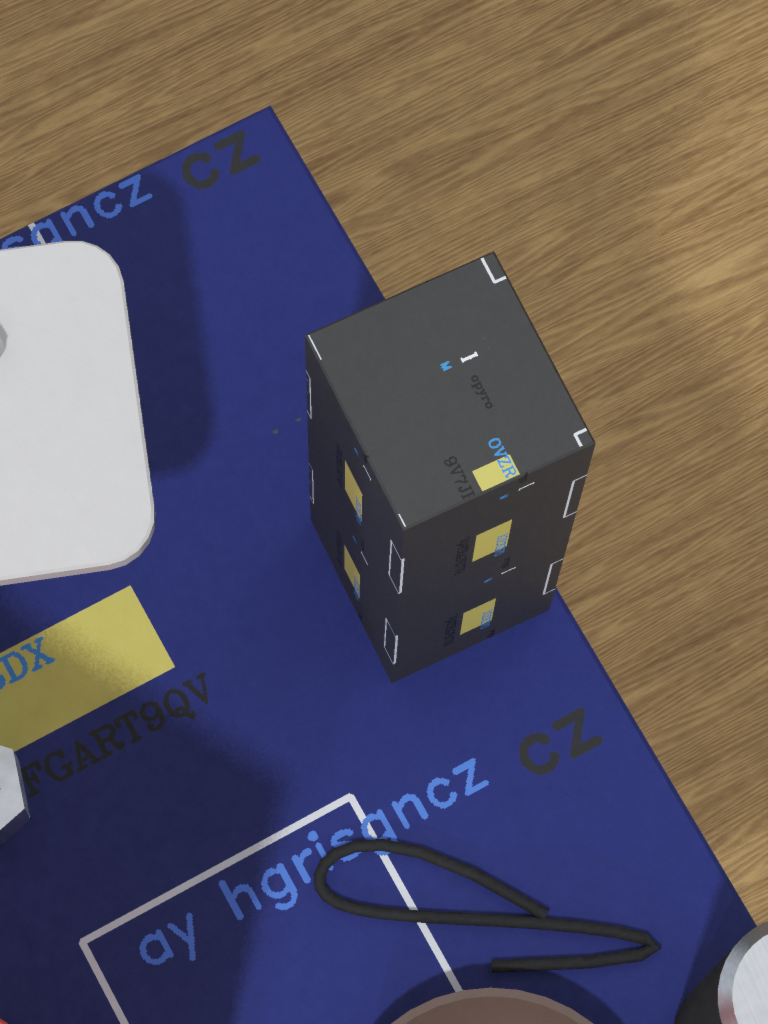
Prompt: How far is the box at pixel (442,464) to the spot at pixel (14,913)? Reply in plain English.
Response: The distance of the box at pixel (442,464) from the spot at pixel (14,913) is about 26.9 centimeters.

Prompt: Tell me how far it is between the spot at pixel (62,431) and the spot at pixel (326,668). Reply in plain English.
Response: The actual distance between the spot at pixel (62,431) and the spot at pixel (326,668) is close to 16.6 centimeters.

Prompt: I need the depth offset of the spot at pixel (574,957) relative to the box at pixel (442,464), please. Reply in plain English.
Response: Along the depth axis, the spot at pixel (574,957) lies beyond the box at pixel (442,464) by 14.9 centimeters.

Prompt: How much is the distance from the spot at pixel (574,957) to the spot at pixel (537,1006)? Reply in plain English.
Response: In the real scene, the spot at pixel (574,957) and the spot at pixel (537,1006) are separated by 3.2 centimeters, point to point.

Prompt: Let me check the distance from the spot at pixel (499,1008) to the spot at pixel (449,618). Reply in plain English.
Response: In the real scene, the spot at pixel (499,1008) and the spot at pixel (449,618) are separated by 13.9 centimeters, point to point.

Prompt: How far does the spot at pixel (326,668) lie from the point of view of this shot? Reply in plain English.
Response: The range from the camera to the spot at pixel (326,668) is 103.2 centimeters.

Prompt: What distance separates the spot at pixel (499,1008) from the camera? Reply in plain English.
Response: Seen from the camera, the spot at pixel (499,1008) lies at a depth of 97.6 centimeters.

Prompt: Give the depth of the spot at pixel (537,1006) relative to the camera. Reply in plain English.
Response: From where the picture was taken, the spot at pixel (537,1006) is about 97.3 centimeters away.

